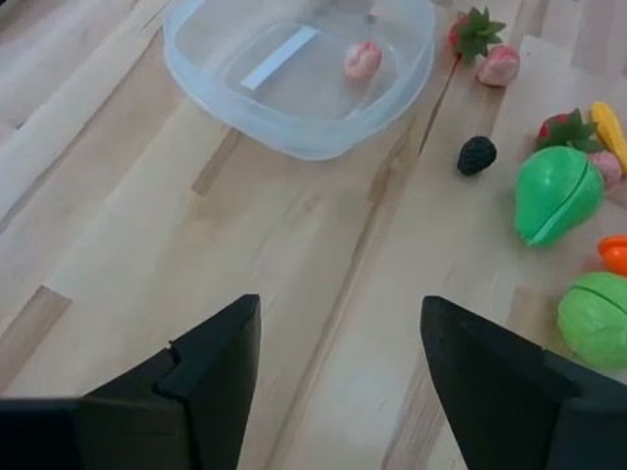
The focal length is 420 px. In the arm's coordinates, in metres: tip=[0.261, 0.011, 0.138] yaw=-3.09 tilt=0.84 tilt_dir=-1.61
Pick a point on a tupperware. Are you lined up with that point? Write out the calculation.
Tupperware: pixel (255, 51)
Going straight down, the gripper lands at: (299, 392)
Error right in the picture ≈ -0.037 m
Error up in the picture ≈ 0.251 m
Picture right, in the arm's axes = (cos(yaw), sin(yaw)) = (cos(-3.09), sin(-3.09)) = (-0.999, -0.052)
Picture up, in the arm's axes = (-sin(yaw), cos(yaw)) = (0.052, -0.999)
Move = error right * picture right + error up * picture up = -0.037 * (-0.999, -0.052) + 0.251 * (0.052, -0.999) = (0.050, -0.249) m
New position = tip + move = (0.261, 0.011) + (0.050, -0.249) = (0.311, -0.238) m
Length of the move = sqrt(0.050^2 + (-0.249)^2) = 0.254 m
Lined up (within 0.02 m)? 0.254 >= 0.02, so no
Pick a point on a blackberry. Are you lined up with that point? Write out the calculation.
Blackberry: pixel (478, 152)
Going straight down, the gripper lands at: (299, 392)
Error right in the picture ≈ 0.118 m
Error up in the picture ≈ 0.151 m
Picture right, in the arm's axes = (cos(yaw), sin(yaw)) = (cos(-3.09), sin(-3.09)) = (-0.999, -0.052)
Picture up, in the arm's axes = (-sin(yaw), cos(yaw)) = (0.052, -0.999)
Move = error right * picture right + error up * picture up = 0.118 * (-0.999, -0.052) + 0.151 * (0.052, -0.999) = (-0.110, -0.157) m
New position = tip + move = (0.261, 0.011) + (-0.110, -0.157) = (0.151, -0.146) m
Length of the move = sqrt((-0.110)^2 + (-0.157)^2) = 0.192 m
Lined up (within 0.02 m)? 0.192 >= 0.02, so no
